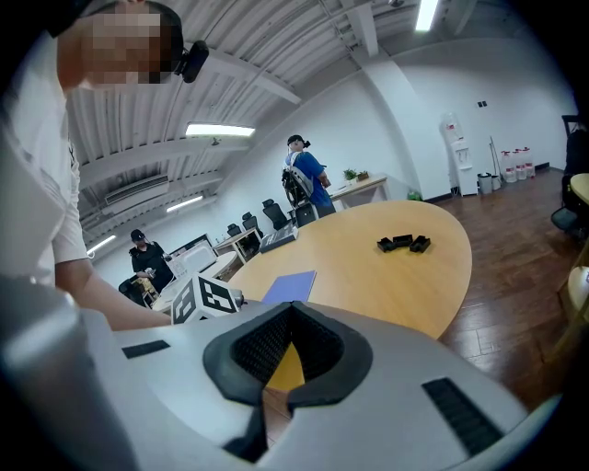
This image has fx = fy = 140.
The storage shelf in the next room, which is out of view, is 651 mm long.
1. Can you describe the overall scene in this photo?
A fisheye view shows an office-like room with a rounded wooden table, dark wood flooring and a white ceiling with bright light panels. Several people are in the room, including one close to the camera on the left and one in a blue shirt standing beyond the table. A gripper with dark, textured pads fills the bottom of the view.
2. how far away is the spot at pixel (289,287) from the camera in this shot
Around 0.40 m.
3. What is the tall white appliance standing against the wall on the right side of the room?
It looks like a water dispenser.
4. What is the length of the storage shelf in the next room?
651 mm
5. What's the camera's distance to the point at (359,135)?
About 2.08 m from the camera.
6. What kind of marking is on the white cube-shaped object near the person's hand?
It has bold black-and-white square patterns, like fiducial markers.
